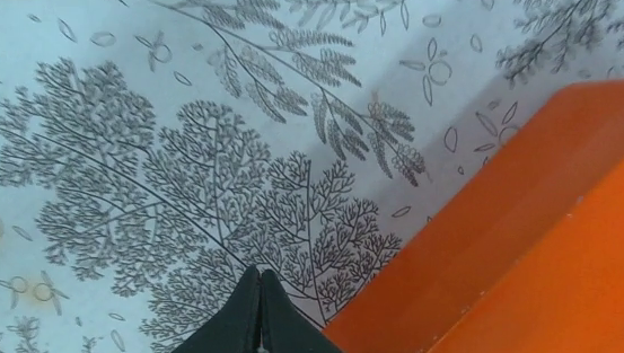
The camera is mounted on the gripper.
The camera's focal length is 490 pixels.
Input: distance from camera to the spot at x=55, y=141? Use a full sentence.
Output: Relative to the camera, the spot at x=55, y=141 sits at a depth of 163 mm.
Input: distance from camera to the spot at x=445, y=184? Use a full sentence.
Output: Relative to the camera, the spot at x=445, y=184 sits at a depth of 184 mm.
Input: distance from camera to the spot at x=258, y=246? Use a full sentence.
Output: Relative to the camera, the spot at x=258, y=246 sits at a depth of 177 mm.
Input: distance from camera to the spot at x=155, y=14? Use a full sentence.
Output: Relative to the camera, the spot at x=155, y=14 sits at a depth of 164 mm.
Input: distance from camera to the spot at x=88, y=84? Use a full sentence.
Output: Relative to the camera, the spot at x=88, y=84 sits at a depth of 163 mm.
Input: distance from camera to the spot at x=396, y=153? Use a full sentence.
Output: Relative to the camera, the spot at x=396, y=153 sits at a depth of 180 mm.
